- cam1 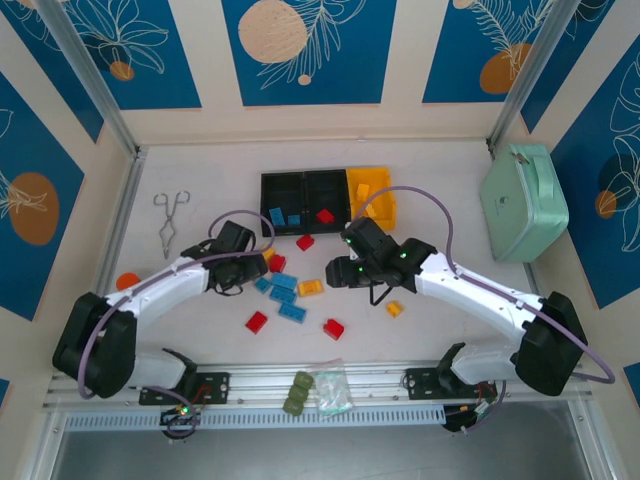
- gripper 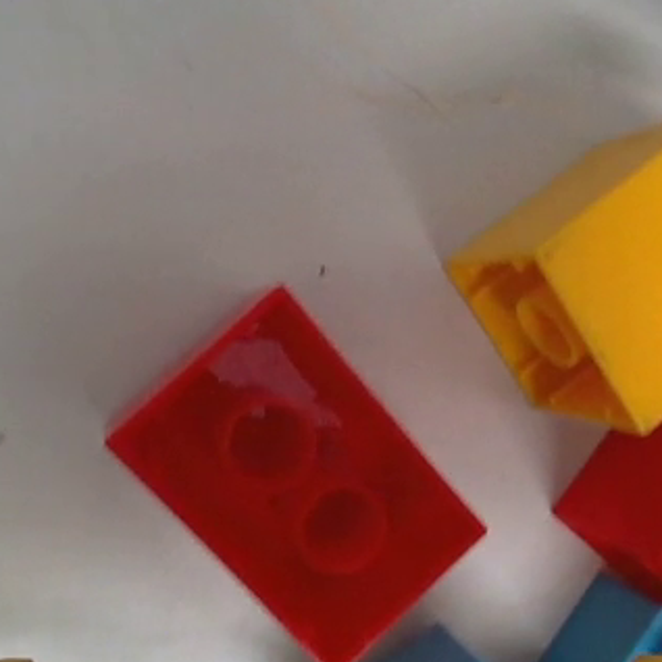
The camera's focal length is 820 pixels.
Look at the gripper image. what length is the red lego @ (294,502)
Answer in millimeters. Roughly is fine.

It comes to about 48 mm.

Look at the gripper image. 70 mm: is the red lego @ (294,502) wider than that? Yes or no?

No

